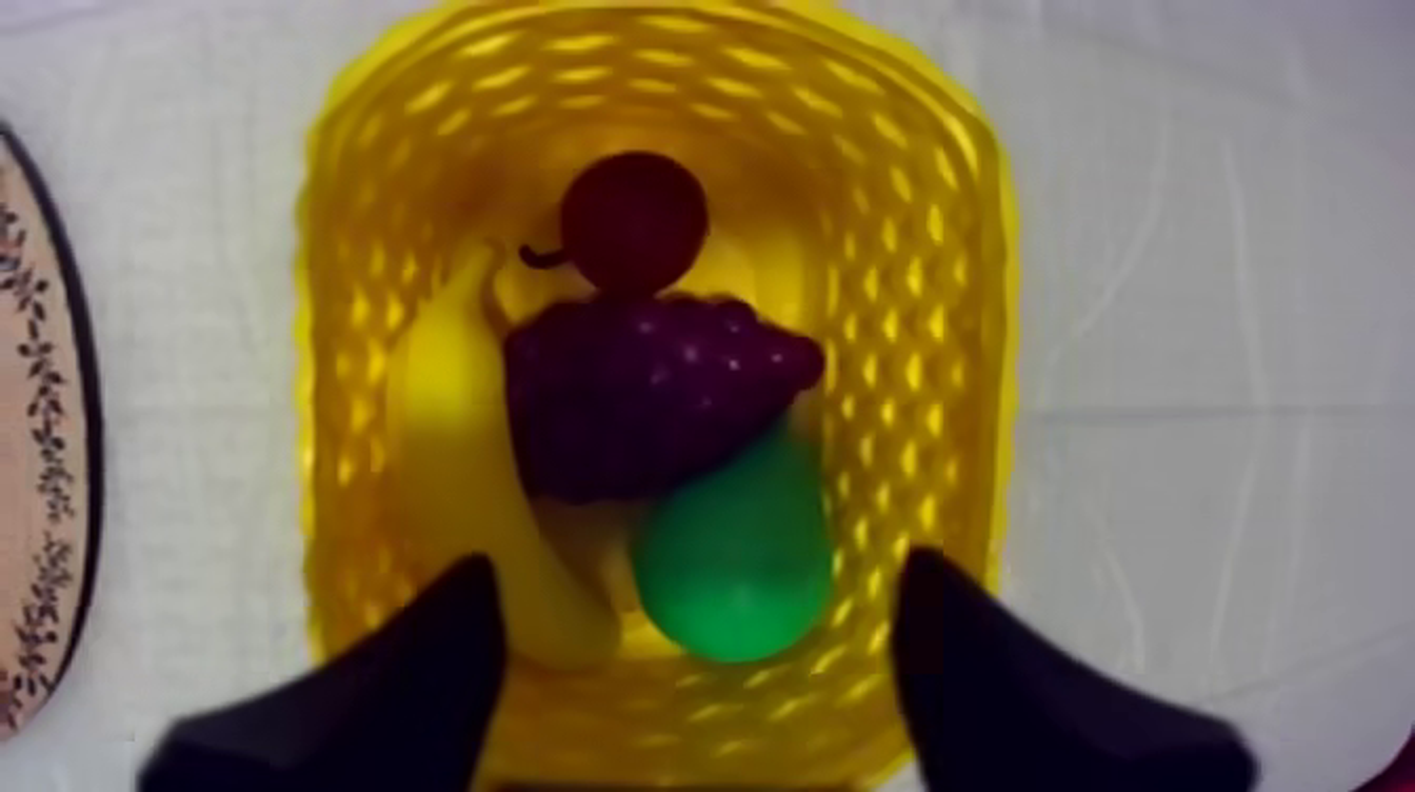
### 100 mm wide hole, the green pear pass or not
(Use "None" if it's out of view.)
Yes

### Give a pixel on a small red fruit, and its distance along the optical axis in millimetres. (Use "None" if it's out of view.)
(632, 213), 240 mm

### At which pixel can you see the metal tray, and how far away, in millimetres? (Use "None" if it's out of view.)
None

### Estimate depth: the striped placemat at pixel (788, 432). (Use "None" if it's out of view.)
None

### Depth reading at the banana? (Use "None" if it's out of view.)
~211 mm

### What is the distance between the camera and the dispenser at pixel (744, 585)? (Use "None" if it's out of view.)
None

